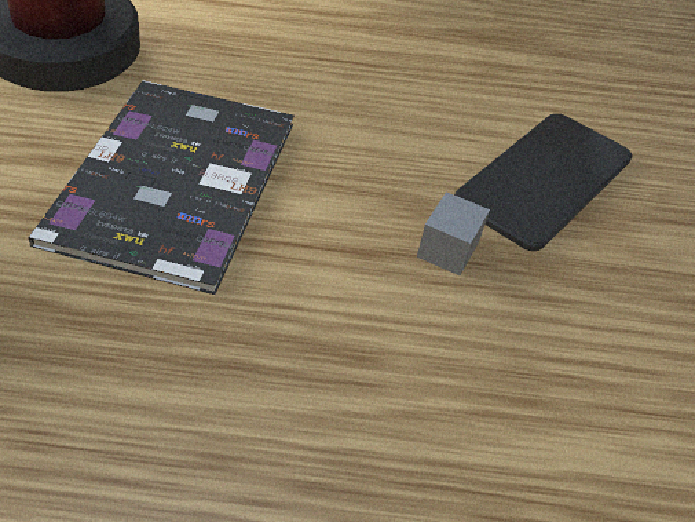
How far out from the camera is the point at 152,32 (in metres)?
0.734

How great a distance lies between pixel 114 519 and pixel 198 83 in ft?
1.285

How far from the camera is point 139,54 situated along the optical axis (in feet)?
2.322

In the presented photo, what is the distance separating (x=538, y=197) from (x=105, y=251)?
12.69 inches

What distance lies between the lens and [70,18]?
2.103 ft

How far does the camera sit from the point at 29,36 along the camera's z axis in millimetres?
648

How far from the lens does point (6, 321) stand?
0.498 metres

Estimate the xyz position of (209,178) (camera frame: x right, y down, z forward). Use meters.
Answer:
(-0.102, -0.061, 0.594)

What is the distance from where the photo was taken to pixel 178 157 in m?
0.606

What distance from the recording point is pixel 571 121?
69.7cm

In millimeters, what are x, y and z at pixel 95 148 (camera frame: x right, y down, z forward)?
(-190, -85, 602)

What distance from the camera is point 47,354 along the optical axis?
486 mm

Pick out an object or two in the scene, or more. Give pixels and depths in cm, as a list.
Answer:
- phone [545, 179]: 64.1 cm
- block [452, 233]: 55.2 cm
- book [168, 188]: 58.2 cm
